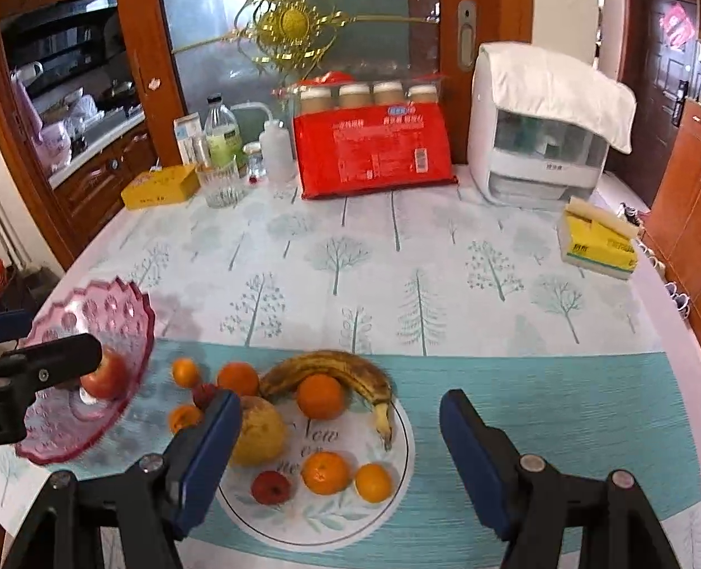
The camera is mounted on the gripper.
Prompt: As seen in the photo, which lies farther from the camera: the yellow pear near (259, 430) or the banana near (333, 368)?
Response: the banana

Prompt: Along the viewing direction, how far away is the point at (253, 173) in cm? No need to be exact. Don't use digits.
Response: seventy-one centimetres

Prompt: For this photo, is the red apple near (107, 374) or the white plate near (316, 521) closer to the camera?
Response: the white plate

Prompt: From the camera, how far is the point at (187, 67) in cm? No need to be exact. Don't use digits.
Response: sixty-three centimetres

Prompt: is the point at (439, 543) more distant from the lens than the point at (169, 88)
True or false?
Response: false

Prompt: depth from camera for the point at (179, 407)
Measure in cm. No need to be exact. Don't use digits.
Response: thirty centimetres

